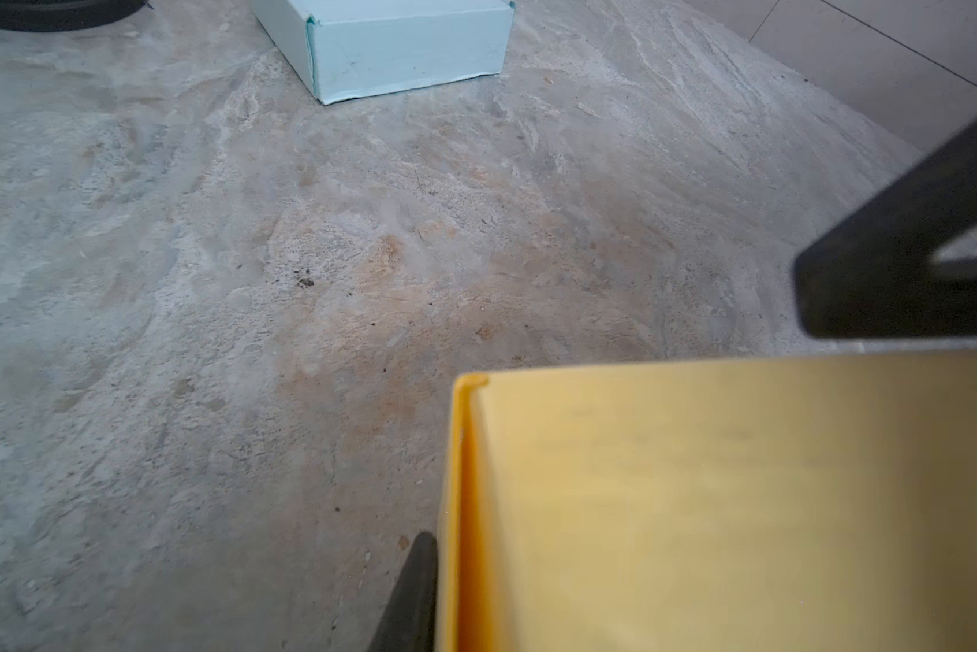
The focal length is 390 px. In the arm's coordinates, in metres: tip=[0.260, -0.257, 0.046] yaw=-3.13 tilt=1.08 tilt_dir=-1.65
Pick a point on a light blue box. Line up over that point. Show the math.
Light blue box: at (374, 26)
Spot straight below the gripper: (424, 569)
Gap right in the picture ≈ -0.044 m
Gap up in the picture ≈ 0.255 m
Picture right, in the arm's axes = (cos(yaw), sin(yaw)) = (cos(-3.13), sin(-3.13)) = (-1.000, -0.012)
Picture up, in the arm's axes = (-sin(yaw), cos(yaw)) = (0.012, -1.000)
Move = gap right · picture right + gap up · picture up = -0.044 · (-1.000, -0.012) + 0.255 · (0.012, -1.000) = (0.047, -0.254) m
Goal = tip + move = (0.260, -0.257) + (0.047, -0.254) = (0.307, -0.511) m
Length of the move = √(0.047² + (-0.254)²) = 0.258 m
Lined up before the move (within 0.02 m)? 0.258 ≥ 0.02, so no
